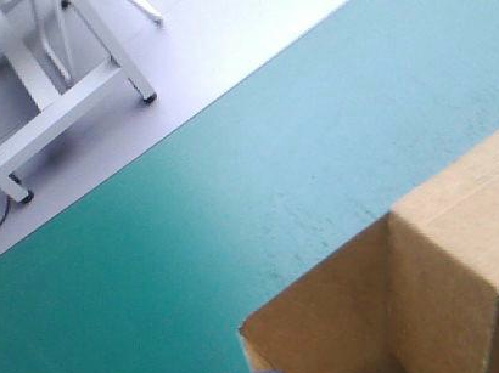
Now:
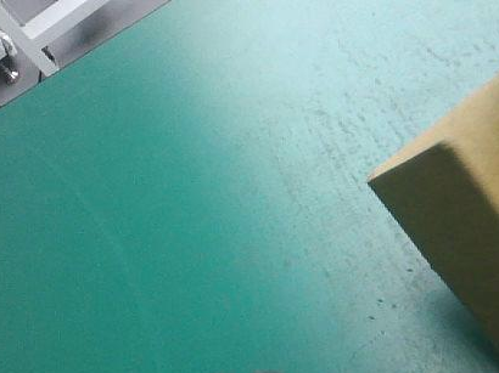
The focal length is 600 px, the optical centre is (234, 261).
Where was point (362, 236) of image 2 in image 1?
out of view
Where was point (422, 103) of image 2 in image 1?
hidden
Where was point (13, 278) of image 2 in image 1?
out of view
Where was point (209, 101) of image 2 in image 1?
[171, 265]
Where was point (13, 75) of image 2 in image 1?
out of view
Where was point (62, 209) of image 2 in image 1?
out of view
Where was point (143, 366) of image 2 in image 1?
out of view
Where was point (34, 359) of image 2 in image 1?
out of view
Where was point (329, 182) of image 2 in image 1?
hidden
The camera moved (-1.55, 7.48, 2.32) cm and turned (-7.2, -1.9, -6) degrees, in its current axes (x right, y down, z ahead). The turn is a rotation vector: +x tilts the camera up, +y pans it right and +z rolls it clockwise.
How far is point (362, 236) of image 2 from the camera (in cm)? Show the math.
In image 1: out of view, so can't triangulate
Estimated depth ≈ 44.2 cm
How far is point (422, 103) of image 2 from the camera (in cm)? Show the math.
In image 1: hidden, so can't triangulate
Estimated depth ≈ 47.2 cm
